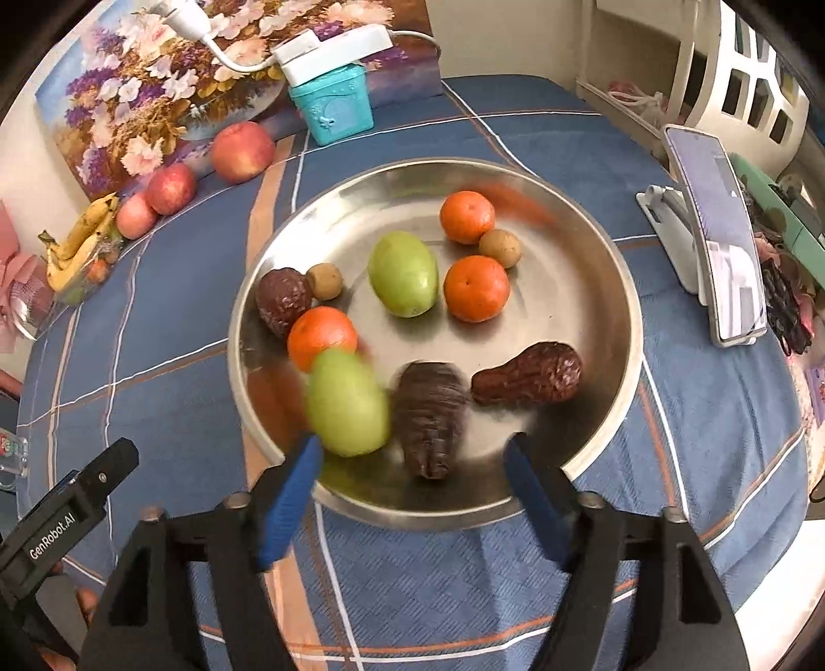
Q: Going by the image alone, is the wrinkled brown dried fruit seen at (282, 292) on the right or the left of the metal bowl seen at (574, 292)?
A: Left
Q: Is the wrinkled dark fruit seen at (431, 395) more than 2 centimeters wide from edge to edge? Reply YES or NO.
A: YES
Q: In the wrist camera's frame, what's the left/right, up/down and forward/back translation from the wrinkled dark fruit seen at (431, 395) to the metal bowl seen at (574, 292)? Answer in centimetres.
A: 9.0 centimeters right, then 5.5 centimeters up, then 3.7 centimeters forward
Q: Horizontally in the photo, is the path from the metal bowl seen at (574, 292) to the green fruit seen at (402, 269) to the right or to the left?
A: Left
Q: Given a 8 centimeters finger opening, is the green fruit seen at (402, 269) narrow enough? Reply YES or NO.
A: YES
